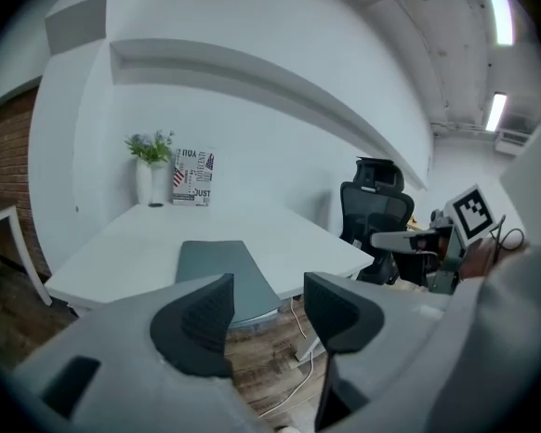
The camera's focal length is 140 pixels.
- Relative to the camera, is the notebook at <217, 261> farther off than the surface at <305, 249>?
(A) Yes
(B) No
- B
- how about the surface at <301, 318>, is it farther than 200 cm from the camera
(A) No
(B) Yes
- A
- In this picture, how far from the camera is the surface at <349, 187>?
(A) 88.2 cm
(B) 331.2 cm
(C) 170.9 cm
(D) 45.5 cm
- A
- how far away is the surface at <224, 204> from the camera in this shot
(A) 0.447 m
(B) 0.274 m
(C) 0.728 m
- C
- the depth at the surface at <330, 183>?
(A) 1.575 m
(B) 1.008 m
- B
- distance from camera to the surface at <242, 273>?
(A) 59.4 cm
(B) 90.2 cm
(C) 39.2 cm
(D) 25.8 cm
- D
